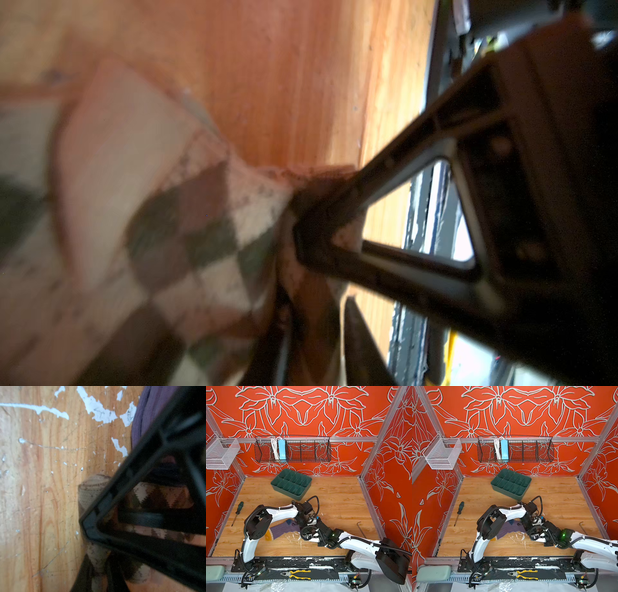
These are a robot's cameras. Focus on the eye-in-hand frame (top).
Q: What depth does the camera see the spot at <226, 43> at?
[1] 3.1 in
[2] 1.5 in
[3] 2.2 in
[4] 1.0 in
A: [1]
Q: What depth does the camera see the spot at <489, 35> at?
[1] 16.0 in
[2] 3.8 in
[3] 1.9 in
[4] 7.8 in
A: [4]
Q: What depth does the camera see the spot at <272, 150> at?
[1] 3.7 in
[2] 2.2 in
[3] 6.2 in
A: [1]
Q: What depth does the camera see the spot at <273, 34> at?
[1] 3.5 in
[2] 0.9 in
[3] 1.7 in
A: [1]
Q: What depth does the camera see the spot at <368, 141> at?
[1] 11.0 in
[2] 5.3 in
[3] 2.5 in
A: [2]
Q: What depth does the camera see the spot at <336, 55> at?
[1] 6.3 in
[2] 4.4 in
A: [2]
